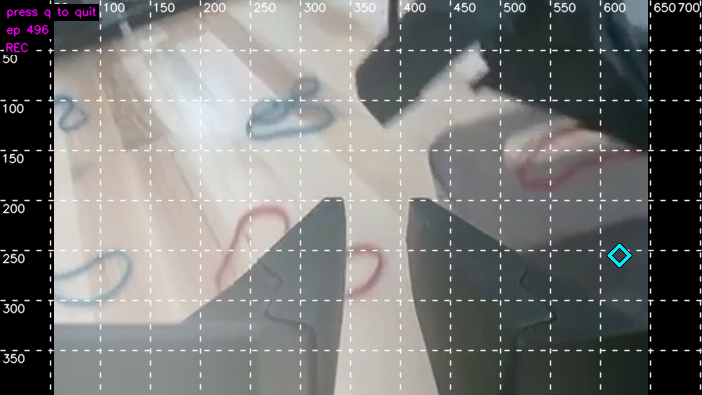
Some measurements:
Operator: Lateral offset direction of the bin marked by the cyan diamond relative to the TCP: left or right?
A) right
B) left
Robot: A)
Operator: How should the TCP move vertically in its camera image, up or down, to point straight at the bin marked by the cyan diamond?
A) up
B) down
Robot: B)
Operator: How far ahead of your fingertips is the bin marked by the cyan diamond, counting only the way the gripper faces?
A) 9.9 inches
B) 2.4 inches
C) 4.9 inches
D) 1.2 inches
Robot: C)
